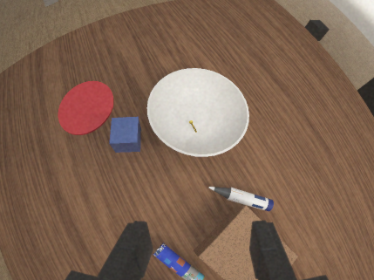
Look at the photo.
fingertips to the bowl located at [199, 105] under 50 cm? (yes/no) Yes
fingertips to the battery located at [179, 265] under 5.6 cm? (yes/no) No
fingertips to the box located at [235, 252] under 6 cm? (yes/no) No
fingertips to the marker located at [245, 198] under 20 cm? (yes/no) Yes
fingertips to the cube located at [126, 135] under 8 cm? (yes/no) No
